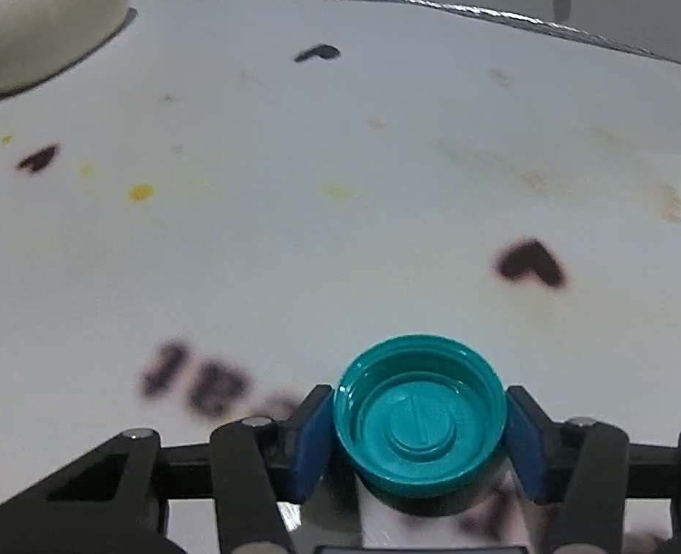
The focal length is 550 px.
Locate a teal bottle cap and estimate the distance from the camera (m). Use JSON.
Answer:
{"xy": [419, 422], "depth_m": 0.134}

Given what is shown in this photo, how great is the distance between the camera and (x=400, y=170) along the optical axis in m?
0.255

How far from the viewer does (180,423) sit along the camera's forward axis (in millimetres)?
175

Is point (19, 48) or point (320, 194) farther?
point (19, 48)

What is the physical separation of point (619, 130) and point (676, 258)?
0.100m

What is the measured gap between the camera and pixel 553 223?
0.221 meters

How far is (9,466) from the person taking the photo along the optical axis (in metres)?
0.166

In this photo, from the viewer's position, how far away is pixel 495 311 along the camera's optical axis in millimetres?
193

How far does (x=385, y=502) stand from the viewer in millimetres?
150

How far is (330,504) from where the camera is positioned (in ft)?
0.499

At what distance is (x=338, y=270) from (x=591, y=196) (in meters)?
0.122

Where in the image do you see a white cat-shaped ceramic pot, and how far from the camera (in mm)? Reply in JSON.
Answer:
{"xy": [34, 9], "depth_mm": 347}

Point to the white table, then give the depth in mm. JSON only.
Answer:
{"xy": [347, 177], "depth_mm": 254}

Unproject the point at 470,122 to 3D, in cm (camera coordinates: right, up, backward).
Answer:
(6.8, 8.3, -27.9)

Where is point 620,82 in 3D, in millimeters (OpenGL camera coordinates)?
(179, 129, -304)

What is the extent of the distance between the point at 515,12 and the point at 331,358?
0.617m

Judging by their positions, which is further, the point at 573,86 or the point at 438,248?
the point at 573,86

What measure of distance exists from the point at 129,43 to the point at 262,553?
1.489 ft

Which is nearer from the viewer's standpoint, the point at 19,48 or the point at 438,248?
the point at 438,248

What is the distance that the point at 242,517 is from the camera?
7.3 centimetres
